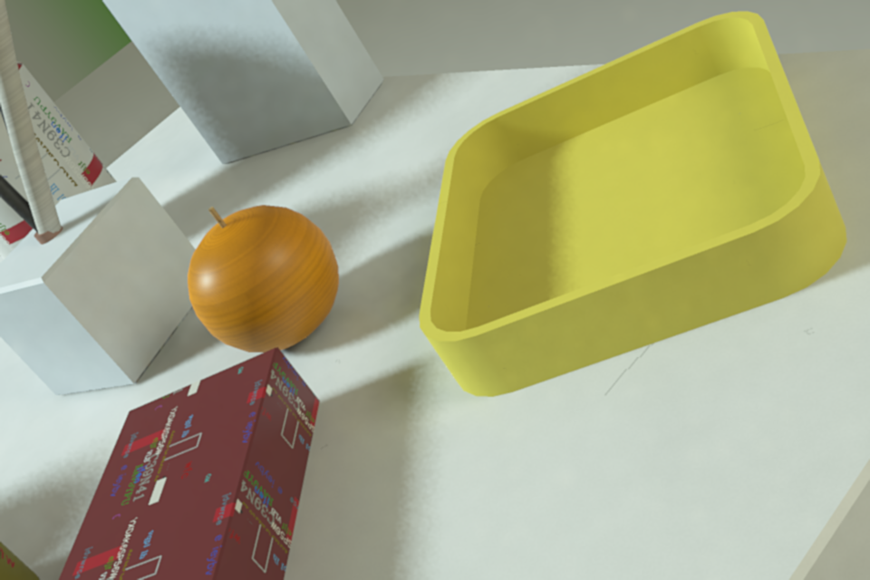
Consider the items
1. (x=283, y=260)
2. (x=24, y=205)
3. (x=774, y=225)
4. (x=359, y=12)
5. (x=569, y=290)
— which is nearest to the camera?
(x=774, y=225)

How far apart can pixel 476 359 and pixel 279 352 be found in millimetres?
91

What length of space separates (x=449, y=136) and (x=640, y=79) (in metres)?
0.133

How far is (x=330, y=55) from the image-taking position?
0.665 metres

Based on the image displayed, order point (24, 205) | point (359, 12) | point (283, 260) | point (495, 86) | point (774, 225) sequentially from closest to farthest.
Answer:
point (774, 225) → point (283, 260) → point (24, 205) → point (495, 86) → point (359, 12)

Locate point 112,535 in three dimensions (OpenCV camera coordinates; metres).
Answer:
(-0.114, 0.086, 0.381)

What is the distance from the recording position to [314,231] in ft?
1.562

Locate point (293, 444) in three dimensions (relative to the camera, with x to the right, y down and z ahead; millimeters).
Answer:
(-54, 58, 409)

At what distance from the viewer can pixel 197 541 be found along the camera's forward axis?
352 millimetres

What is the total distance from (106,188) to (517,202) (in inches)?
8.96

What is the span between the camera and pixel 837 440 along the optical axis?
29.4 centimetres

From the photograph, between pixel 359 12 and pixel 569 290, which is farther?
pixel 359 12

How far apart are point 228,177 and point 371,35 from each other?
2547 mm

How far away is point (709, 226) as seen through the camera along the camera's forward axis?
0.395m

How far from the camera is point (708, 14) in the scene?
213.4cm

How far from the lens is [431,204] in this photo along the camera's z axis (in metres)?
0.532

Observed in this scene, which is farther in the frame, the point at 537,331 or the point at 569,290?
the point at 569,290

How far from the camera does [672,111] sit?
0.475 meters

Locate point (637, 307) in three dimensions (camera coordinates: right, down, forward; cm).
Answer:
(6.7, 0.6, 35.7)

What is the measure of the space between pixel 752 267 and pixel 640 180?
109mm

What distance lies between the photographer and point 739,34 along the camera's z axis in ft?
1.513

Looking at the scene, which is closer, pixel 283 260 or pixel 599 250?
pixel 599 250

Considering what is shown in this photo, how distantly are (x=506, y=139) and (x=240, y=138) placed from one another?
0.873 feet
